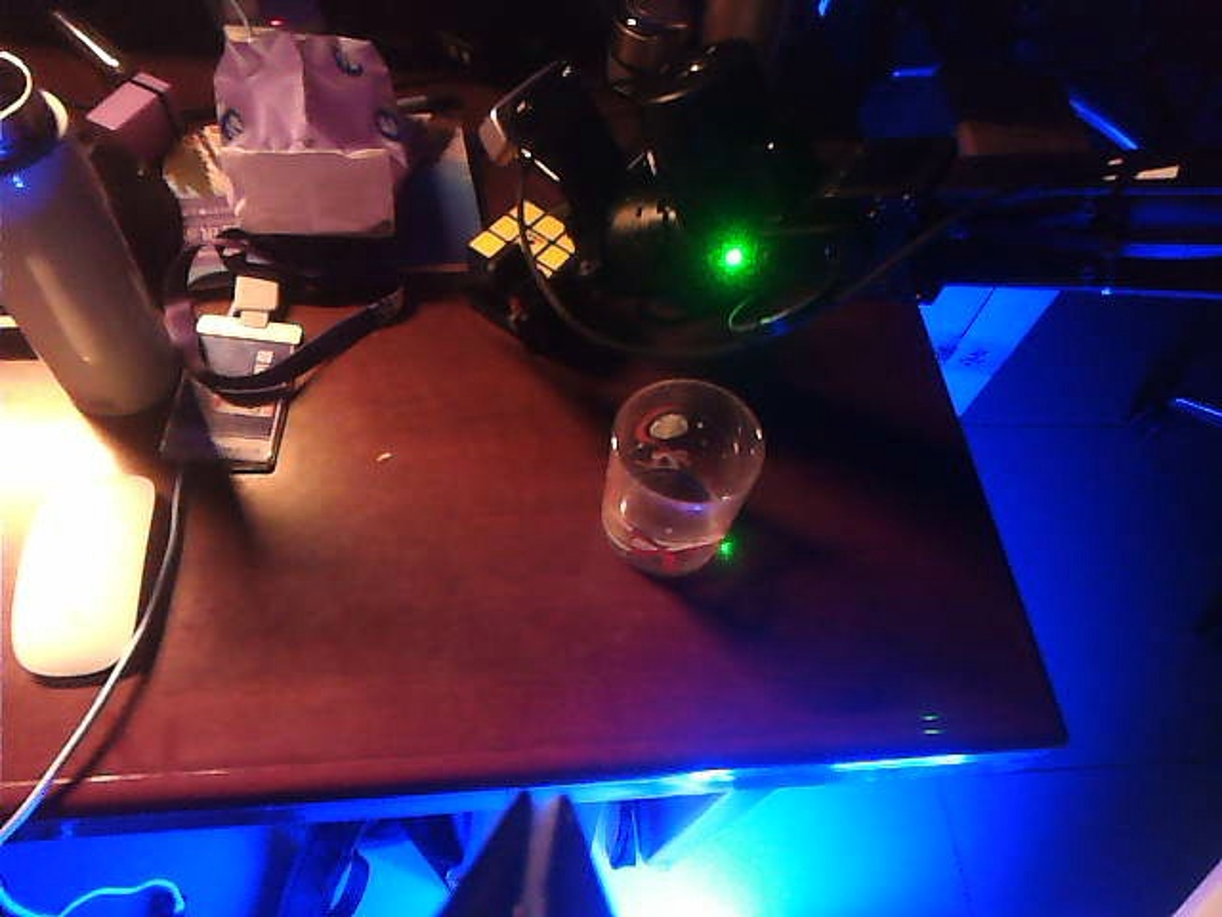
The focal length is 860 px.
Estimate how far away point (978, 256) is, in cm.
37.0
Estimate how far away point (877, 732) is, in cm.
46.9
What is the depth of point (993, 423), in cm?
162.3
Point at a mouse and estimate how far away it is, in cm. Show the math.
Position in the image: (86, 539)
Endpoints: (64, 677), (95, 477)
Size in pixels = sqrt((95 - 64)^2 + (677 - 477)^2) = 202 px
Actual size: about 11.3 cm
Distance = focal length * actual size / size in pixels = 860 * 11.3 / 202 = 48.1 cm
